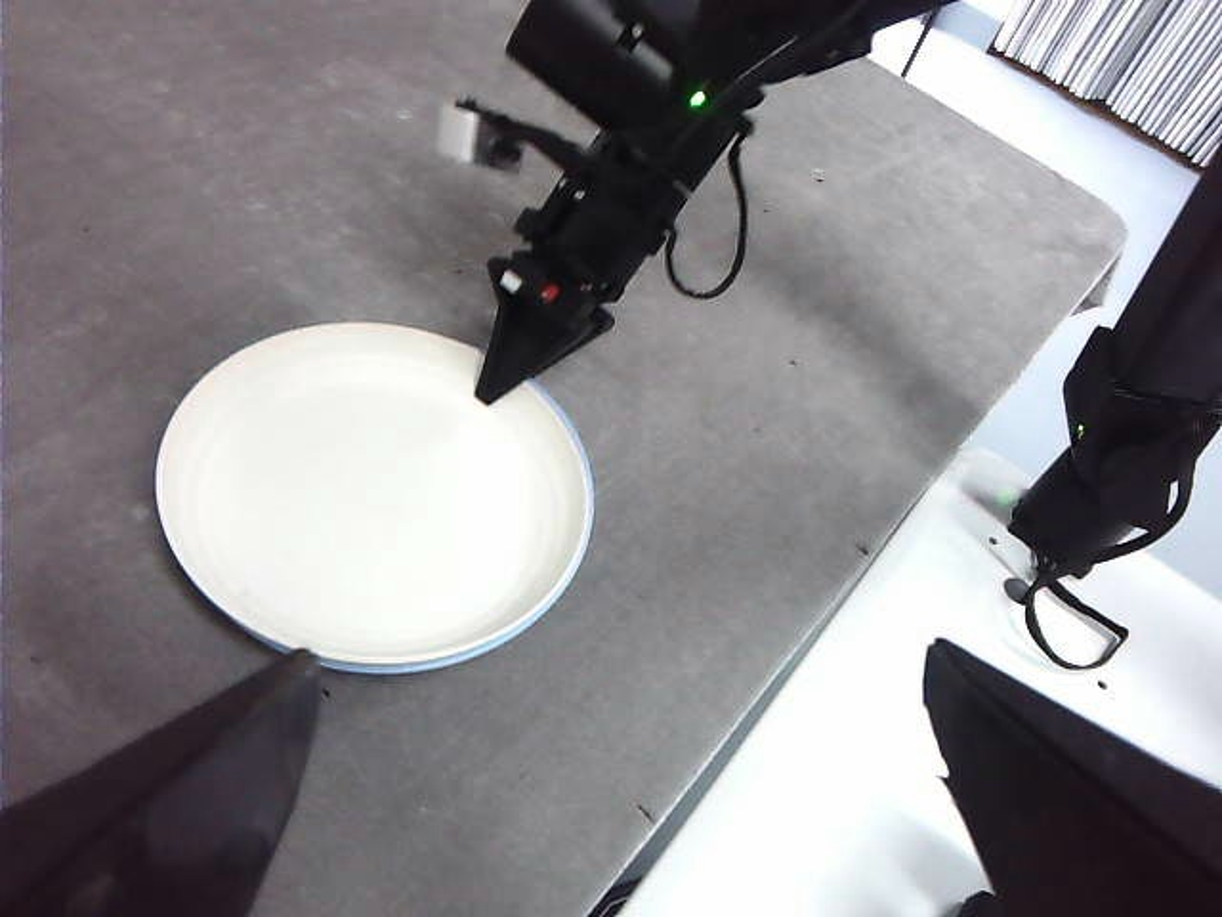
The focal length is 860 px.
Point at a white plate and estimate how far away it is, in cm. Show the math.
Position in the image: (363, 488)
Edge pixels: (155, 498), (592, 498)
Size in the image = 592 - 155 = 437 px
Actual size: about 22.1 cm
Distance from the camera = focal length * actual size / size in the image = 860 * 22.1 / 437 = 43.5 cm
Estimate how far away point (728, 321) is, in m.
0.65
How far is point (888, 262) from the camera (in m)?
0.75
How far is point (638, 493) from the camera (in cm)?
52.2
